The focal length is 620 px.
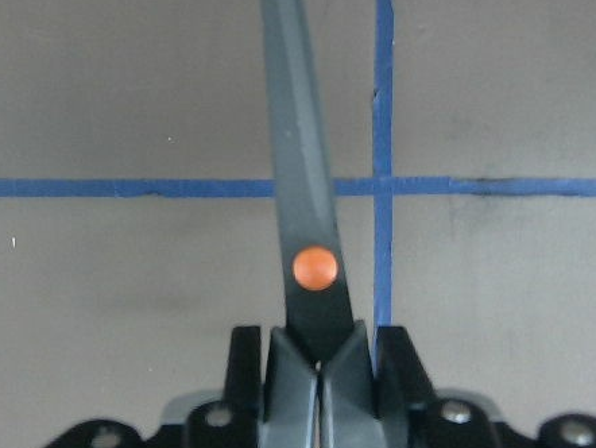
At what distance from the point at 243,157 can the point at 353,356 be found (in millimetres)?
206

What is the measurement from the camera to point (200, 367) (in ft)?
1.16

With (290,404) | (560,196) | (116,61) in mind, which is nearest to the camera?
(290,404)

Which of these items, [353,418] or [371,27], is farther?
[371,27]

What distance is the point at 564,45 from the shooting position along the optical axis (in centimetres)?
33.9

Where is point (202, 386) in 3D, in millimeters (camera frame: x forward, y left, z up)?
(357, 54, -92)

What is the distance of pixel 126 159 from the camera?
33.4 cm

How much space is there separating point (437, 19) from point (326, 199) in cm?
22.2

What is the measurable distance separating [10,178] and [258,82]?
5.65 inches

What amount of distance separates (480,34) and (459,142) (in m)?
0.06

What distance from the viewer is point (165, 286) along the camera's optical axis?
34.7 centimetres

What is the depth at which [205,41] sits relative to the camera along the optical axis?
1.071ft

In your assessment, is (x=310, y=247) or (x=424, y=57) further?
(x=424, y=57)

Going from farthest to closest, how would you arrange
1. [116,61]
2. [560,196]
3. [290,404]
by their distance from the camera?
[560,196], [116,61], [290,404]

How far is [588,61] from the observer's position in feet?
1.12

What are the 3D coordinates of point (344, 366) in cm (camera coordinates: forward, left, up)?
(14.7, -1.1, -3.3)

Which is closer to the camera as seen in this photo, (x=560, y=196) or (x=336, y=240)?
(x=336, y=240)

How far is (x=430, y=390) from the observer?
0.13m

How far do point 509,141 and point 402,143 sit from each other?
59 mm

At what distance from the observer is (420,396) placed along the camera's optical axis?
129 millimetres

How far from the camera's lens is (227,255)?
1.134 feet

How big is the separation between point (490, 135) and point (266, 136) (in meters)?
0.12

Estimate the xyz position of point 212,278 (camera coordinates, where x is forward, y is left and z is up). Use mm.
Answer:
(347, 48, -30)
